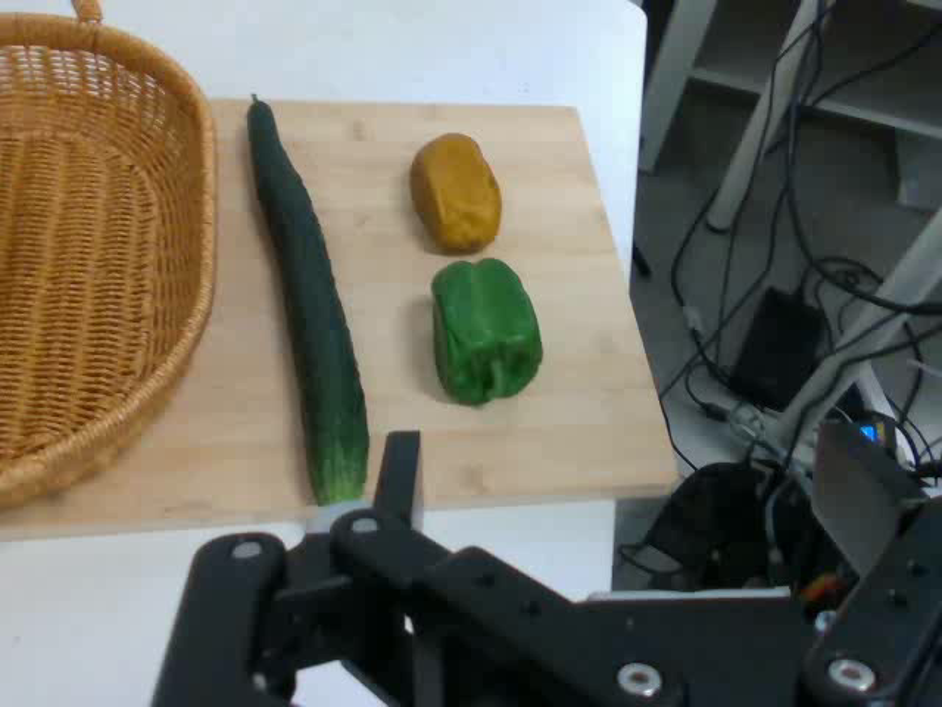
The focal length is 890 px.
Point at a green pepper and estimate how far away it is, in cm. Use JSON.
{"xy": [489, 346], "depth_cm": 54.1}
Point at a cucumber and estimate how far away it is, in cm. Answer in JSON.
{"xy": [321, 346], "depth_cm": 54.9}
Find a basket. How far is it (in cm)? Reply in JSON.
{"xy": [106, 125], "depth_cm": 66.1}
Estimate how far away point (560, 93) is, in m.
0.793
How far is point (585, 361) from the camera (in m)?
0.616
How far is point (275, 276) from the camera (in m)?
0.619
